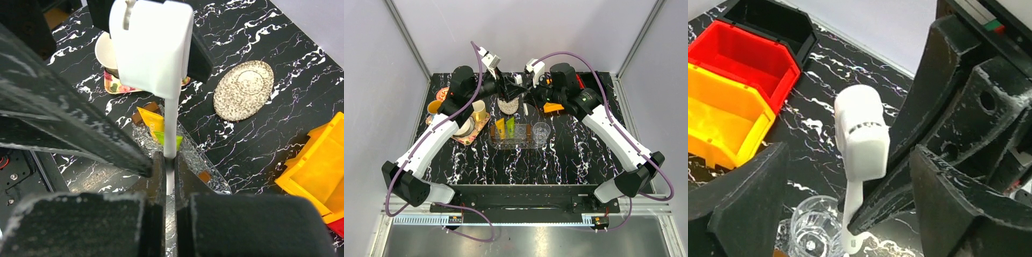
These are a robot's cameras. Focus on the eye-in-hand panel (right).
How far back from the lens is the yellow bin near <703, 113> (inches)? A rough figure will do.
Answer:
23 in
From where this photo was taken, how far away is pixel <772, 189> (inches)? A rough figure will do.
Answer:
5 in
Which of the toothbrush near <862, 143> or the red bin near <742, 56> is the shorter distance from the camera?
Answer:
the toothbrush
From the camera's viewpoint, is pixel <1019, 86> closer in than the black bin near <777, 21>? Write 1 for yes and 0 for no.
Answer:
1
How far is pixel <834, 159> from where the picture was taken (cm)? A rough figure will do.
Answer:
61 cm
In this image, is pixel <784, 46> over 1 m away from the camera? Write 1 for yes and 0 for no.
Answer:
0
